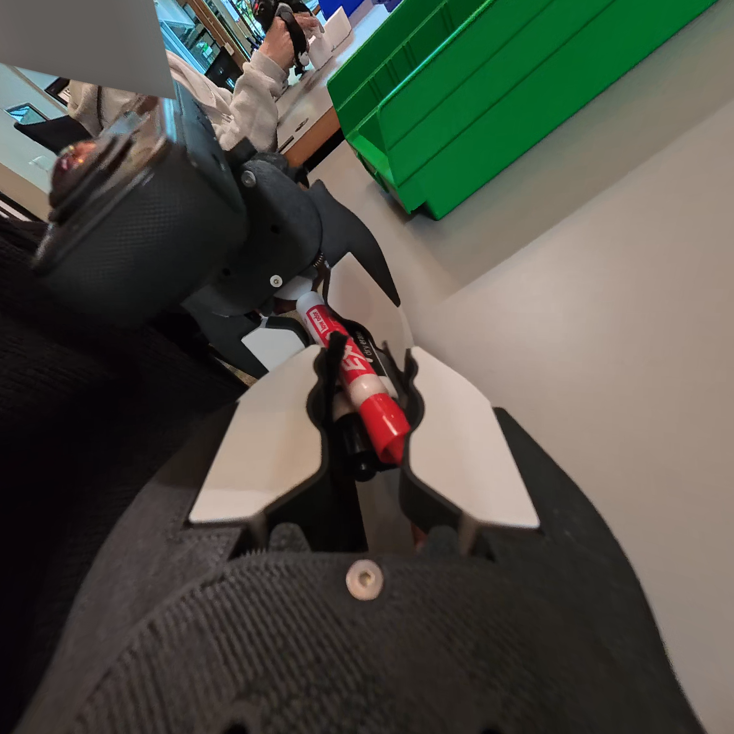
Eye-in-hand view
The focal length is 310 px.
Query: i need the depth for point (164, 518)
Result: 6.3 centimeters
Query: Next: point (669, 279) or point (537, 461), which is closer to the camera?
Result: point (537, 461)
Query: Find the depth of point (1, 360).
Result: 20.6 centimeters
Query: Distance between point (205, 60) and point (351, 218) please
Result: 609.5 centimeters
